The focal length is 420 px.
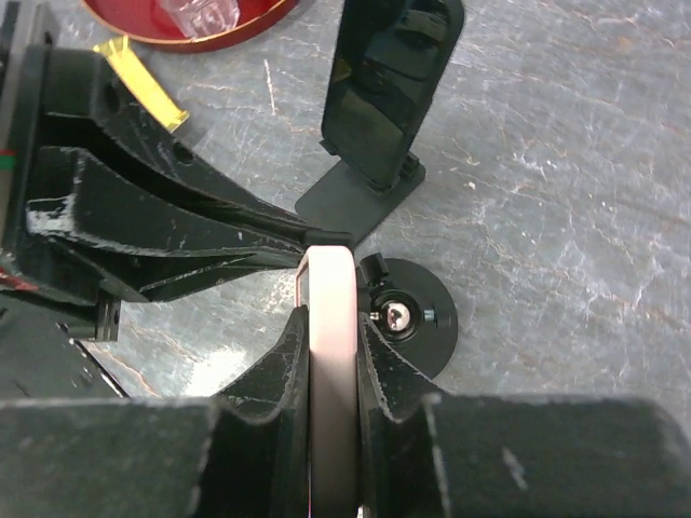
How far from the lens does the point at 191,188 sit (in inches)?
5.66

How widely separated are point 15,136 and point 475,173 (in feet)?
1.19

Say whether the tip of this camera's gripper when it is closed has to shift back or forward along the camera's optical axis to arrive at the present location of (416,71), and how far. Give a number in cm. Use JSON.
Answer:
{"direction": "forward", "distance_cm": 9.5}

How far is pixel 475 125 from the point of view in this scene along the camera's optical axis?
406 mm

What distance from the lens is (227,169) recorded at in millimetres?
420

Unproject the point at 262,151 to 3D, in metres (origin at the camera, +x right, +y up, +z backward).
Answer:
(-0.081, 0.108, -0.422)

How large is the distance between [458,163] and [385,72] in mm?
164

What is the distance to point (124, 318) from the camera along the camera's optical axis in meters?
0.39

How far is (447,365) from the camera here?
357 mm

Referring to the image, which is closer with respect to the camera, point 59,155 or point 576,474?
point 576,474

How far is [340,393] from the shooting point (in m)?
0.10

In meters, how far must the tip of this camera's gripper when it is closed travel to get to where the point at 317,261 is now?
0.04

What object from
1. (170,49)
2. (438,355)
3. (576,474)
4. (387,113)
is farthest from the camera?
(170,49)

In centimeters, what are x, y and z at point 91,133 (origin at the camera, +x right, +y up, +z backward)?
(-6.6, 3.3, -10.8)

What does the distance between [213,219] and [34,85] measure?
0.221 feet

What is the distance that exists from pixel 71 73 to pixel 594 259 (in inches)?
15.39

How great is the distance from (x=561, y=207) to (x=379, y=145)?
0.19m

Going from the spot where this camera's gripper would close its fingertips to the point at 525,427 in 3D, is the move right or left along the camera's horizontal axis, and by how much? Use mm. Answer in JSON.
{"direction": "right", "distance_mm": 16}

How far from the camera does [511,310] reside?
362 mm

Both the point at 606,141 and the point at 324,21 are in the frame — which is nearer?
the point at 606,141

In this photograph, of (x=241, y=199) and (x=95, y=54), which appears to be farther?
(x=241, y=199)

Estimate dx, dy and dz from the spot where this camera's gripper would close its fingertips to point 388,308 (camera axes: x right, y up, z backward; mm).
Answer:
(22, -1, -44)

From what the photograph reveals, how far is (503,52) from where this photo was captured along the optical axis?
423 mm

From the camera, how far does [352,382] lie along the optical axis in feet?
0.33

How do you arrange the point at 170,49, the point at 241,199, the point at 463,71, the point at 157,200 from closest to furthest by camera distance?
1. the point at 157,200
2. the point at 241,199
3. the point at 463,71
4. the point at 170,49

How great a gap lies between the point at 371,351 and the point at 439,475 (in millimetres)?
70

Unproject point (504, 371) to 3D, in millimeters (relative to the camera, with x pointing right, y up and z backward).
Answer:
(135, -94, -351)
